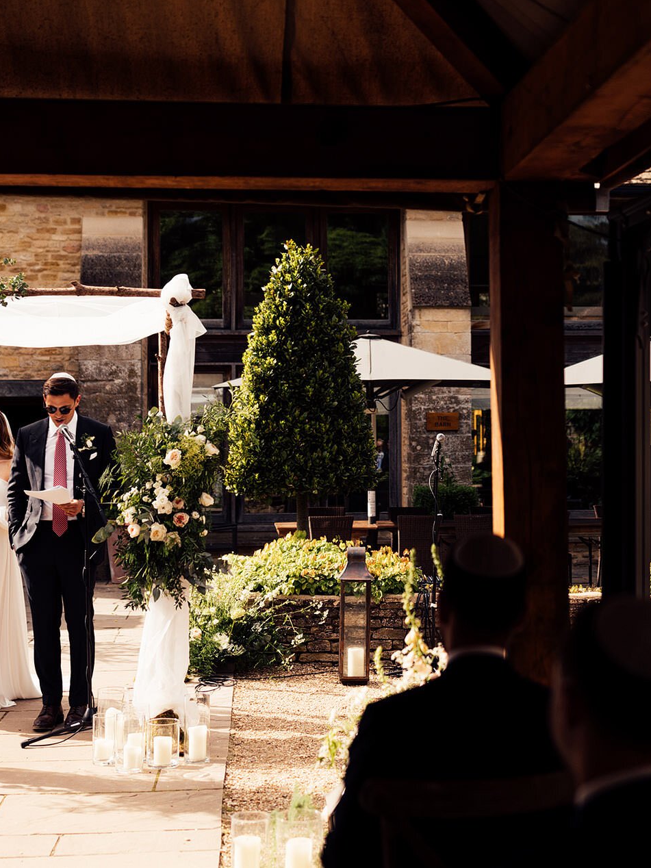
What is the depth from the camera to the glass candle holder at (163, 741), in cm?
585.5
